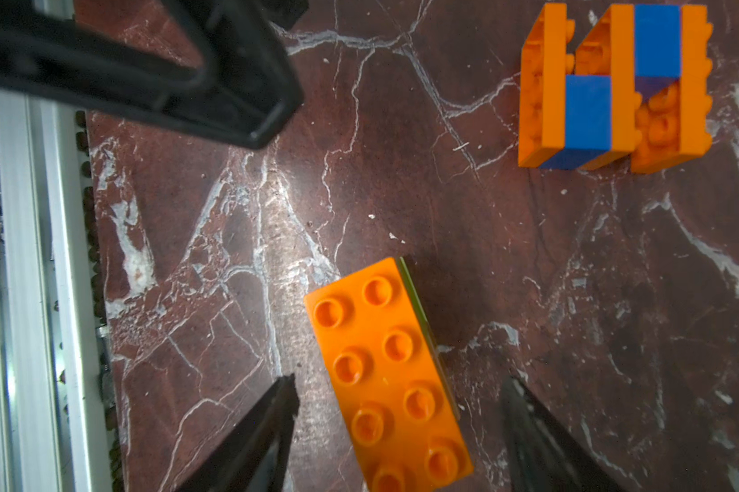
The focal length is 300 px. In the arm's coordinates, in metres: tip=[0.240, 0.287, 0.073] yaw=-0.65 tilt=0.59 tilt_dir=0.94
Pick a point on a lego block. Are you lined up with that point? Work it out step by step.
Lego block: at (368, 320)
Spot straight below the gripper: (397, 391)
Gap right in the picture ≈ -0.009 m
Gap up in the picture ≈ 0.022 m
Picture right, in the arm's axes = (cos(yaw), sin(yaw)) = (cos(-0.65), sin(-0.65)) = (0.796, -0.605)
Picture up, in the arm's axes = (-sin(yaw), cos(yaw)) = (0.605, 0.796)
Move = gap right × picture right + gap up × picture up = -0.009 × (0.796, -0.605) + 0.022 × (0.605, 0.796) = (0.006, 0.023) m
Goal = tip + move = (0.240, 0.287) + (0.006, 0.023) = (0.246, 0.310) m
Length of the move = √(0.006² + 0.023²) = 0.024 m
Lined up (within 0.02 m)? 0.024 ≥ 0.02, so no
